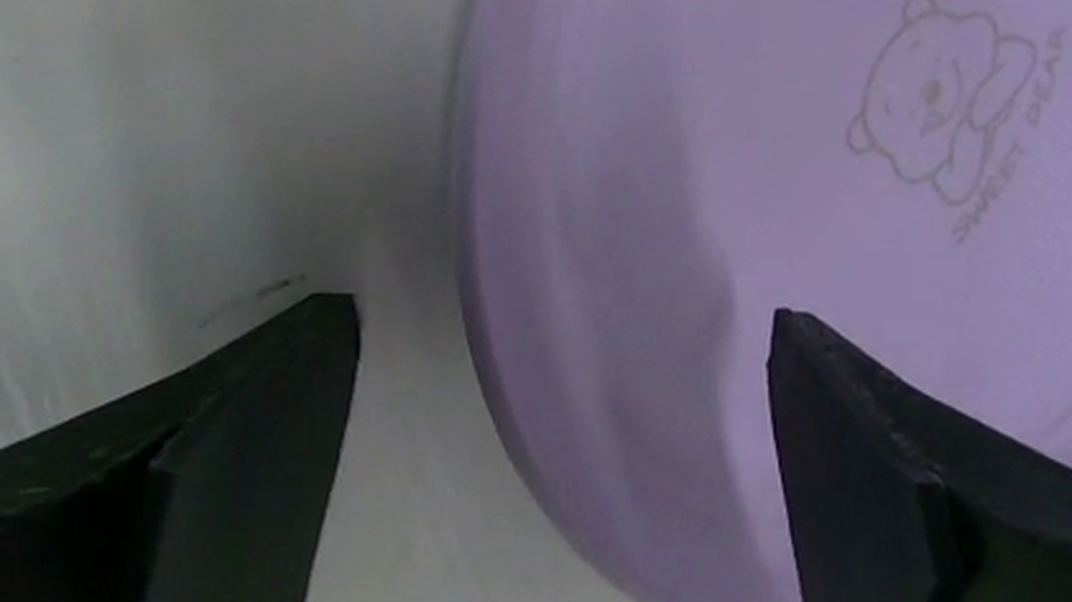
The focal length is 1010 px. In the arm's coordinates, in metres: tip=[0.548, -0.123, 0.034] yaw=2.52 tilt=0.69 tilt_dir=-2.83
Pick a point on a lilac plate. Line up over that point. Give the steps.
Lilac plate: pixel (943, 1)
Going straight down, the gripper lands at: (535, 309)
Offset right in the image: about 0.079 m
Offset up in the image: about 0.043 m
Image right, in the arm's axes = (cos(yaw), sin(yaw)) = (cos(2.52), sin(2.52)) = (-0.813, 0.582)
Image up, in the arm's axes = (-sin(yaw), cos(yaw)) = (-0.582, -0.813)
Move = offset right * image right + offset up * image up = 0.079 * (-0.813, 0.582) + 0.043 * (-0.582, -0.813) = (-0.089, 0.011) m
Goal = tip + move = (0.548, -0.123) + (-0.089, 0.011) = (0.459, -0.112) m
Length of the move = sqrt((-0.089)^2 + 0.011^2) = 0.090 m
Lined up before the move (within 0.02 m)? 0.090 >= 0.02, so no
